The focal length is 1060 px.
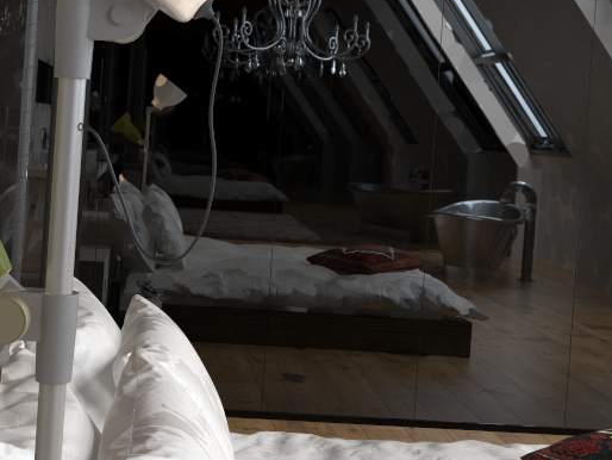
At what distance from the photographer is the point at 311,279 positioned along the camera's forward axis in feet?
15.0

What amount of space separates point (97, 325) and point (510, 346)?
271cm

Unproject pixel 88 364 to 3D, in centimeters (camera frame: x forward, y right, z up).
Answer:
(224, -46, -28)

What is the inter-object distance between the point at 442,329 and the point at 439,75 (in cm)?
109

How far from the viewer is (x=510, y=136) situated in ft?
15.2

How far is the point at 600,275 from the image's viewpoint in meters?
4.74

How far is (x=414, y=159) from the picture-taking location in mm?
4571

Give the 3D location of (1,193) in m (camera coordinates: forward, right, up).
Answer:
(2.93, -0.86, 0.10)

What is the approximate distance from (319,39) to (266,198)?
711mm

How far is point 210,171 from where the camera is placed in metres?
4.45

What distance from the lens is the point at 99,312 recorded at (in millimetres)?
2544

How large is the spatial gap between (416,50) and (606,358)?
1.57m

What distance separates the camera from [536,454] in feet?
8.94

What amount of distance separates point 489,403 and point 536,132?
118 centimetres

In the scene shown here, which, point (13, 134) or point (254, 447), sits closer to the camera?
point (254, 447)

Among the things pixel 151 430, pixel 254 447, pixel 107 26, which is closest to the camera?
pixel 107 26

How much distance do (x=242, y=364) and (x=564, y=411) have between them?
1.42 m

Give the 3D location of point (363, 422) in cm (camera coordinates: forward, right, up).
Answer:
(466, 24, -82)

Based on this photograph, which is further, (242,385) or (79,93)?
(242,385)

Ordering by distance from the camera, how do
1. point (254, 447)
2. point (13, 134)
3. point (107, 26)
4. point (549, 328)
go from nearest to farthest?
point (107, 26) < point (254, 447) < point (13, 134) < point (549, 328)

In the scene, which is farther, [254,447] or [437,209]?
[437,209]

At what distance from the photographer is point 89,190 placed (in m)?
4.39

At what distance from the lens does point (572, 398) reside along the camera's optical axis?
477cm
